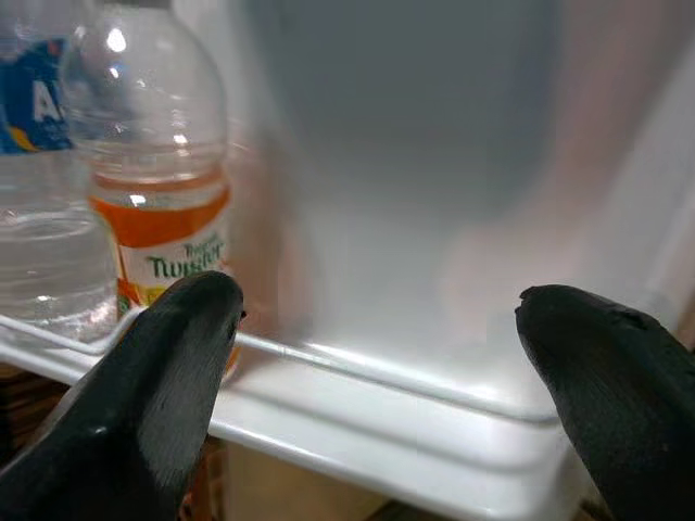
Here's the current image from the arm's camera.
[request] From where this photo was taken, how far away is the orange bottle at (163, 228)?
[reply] 18.2 cm.
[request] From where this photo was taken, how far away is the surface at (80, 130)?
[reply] 17.1 cm.
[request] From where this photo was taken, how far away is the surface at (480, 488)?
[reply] 18.2 cm.
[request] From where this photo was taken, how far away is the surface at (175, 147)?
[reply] 17.7 cm.
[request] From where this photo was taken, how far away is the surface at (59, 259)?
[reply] 22.4 cm.
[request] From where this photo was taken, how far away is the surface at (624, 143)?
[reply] 15.5 cm.
